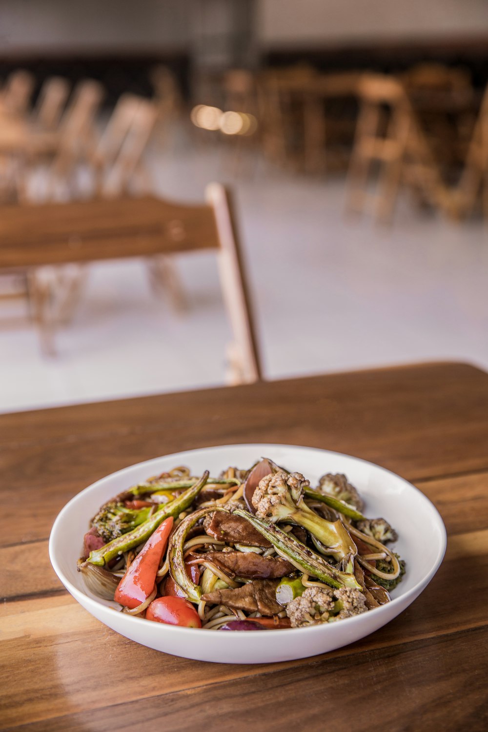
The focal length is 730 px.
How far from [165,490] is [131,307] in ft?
8.54

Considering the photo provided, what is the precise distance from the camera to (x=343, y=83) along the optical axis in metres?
5.50

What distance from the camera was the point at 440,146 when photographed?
473 centimetres

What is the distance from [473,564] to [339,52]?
9.35 meters

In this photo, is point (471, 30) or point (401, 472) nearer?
point (401, 472)

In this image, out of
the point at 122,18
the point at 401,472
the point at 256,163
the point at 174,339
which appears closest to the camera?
the point at 401,472

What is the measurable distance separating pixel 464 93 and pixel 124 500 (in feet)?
16.6

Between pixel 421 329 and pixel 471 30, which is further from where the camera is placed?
pixel 471 30

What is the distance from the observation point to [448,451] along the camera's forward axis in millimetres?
708

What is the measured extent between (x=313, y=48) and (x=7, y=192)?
23.8ft

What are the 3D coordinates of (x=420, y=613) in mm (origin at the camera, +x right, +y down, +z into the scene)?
(117, 164, 486)

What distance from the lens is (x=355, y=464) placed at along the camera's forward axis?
61 centimetres

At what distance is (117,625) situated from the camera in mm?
423

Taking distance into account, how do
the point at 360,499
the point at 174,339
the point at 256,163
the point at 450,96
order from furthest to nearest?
the point at 256,163 → the point at 450,96 → the point at 174,339 → the point at 360,499

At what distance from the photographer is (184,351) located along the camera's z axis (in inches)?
104

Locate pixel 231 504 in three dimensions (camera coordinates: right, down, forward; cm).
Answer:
(-1, 9, 48)

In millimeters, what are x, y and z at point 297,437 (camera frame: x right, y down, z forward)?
(53, 71, 731)

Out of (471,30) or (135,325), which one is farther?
(471,30)

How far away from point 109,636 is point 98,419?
333mm

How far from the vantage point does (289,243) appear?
4031 millimetres

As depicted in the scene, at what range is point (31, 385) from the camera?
7.71 feet

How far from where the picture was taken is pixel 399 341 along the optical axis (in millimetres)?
2686

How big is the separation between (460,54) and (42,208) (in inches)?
298
